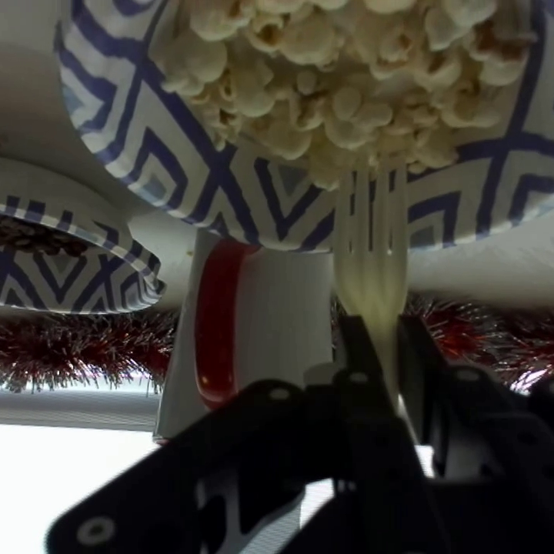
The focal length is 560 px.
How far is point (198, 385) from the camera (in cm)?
22.5
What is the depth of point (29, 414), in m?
0.622
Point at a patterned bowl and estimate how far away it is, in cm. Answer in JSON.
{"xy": [241, 184], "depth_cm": 20.6}
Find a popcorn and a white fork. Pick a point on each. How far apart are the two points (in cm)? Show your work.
Popcorn: pixel (317, 84), depth ≈ 17.1 cm
White fork: pixel (372, 278), depth ≈ 17.2 cm
Offset in the image plane ≈ 6.1 cm
Depth offset = 17.2 - 17.1 = 0.1 cm
Total distance = sqrt(offset in the image plane^2 + depth offset^2) = sqrt(6.1^2 + 0.1^2) = 6.1 cm
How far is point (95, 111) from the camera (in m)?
0.148
